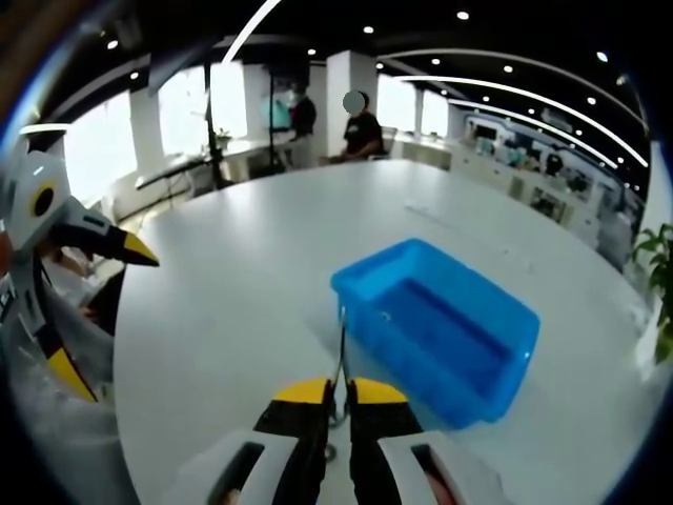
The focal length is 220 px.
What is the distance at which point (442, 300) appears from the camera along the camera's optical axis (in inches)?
9.11

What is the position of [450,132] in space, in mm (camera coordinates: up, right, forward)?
(3571, 2912, 4496)

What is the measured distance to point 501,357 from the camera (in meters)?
0.170

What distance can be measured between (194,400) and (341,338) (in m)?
0.150

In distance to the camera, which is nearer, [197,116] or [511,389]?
[511,389]

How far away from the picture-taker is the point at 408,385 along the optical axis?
0.510ft

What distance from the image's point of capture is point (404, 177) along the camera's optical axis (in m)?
0.704

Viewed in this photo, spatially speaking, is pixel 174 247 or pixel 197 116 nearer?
pixel 174 247

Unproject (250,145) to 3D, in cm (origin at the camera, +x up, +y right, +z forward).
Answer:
(134.3, -97.0, 203.4)

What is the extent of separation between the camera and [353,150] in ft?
5.876

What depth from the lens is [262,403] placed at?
0.145 m

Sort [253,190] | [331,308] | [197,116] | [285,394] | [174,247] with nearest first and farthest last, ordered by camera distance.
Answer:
[285,394], [331,308], [174,247], [253,190], [197,116]

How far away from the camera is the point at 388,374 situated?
0.170 metres

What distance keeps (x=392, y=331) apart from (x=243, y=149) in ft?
7.150

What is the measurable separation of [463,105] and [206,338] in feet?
21.653

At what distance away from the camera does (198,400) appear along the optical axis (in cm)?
13.7

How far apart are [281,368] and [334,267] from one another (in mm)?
151
